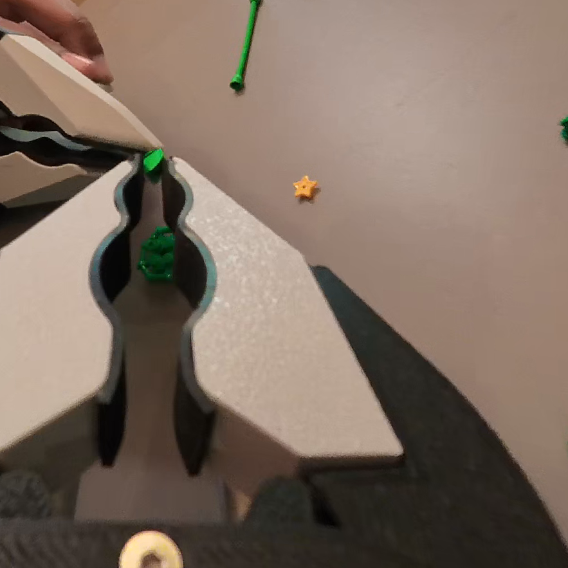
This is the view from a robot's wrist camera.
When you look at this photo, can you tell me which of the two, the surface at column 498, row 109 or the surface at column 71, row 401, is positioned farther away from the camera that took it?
surface at column 498, row 109

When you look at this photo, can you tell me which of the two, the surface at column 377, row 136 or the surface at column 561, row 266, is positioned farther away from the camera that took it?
surface at column 377, row 136

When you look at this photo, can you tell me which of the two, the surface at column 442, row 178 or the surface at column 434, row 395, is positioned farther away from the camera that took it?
surface at column 442, row 178

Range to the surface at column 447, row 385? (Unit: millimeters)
83

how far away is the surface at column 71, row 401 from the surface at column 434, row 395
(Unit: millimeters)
50

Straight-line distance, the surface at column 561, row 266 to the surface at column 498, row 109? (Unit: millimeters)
63

